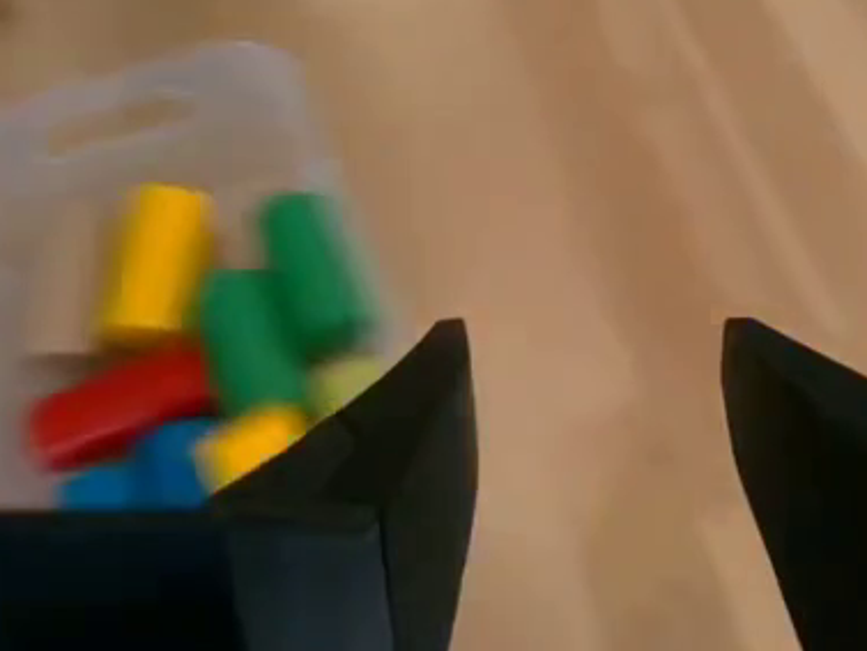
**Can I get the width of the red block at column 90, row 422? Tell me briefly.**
2.7 cm wide.

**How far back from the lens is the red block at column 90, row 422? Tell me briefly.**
Maybe 25.9 cm.

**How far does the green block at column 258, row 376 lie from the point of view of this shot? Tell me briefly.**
About 26.4 cm.

